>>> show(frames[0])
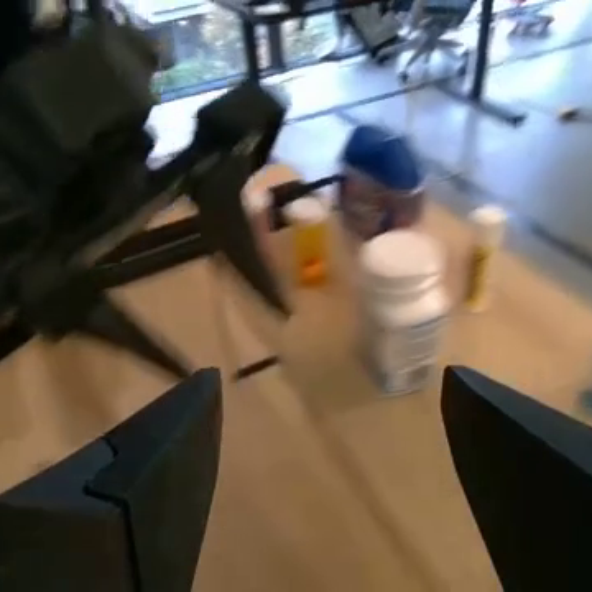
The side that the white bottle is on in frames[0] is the right.
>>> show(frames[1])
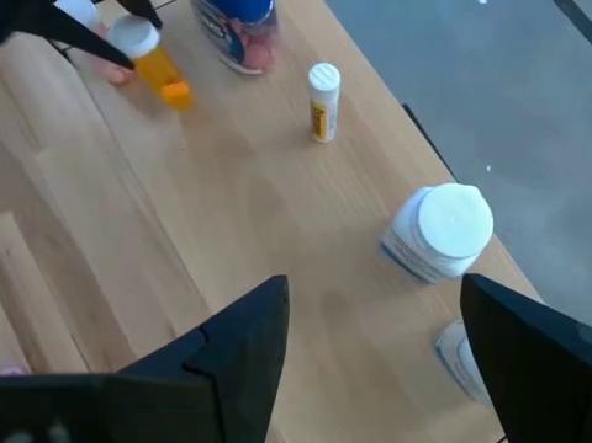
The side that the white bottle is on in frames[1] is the right.
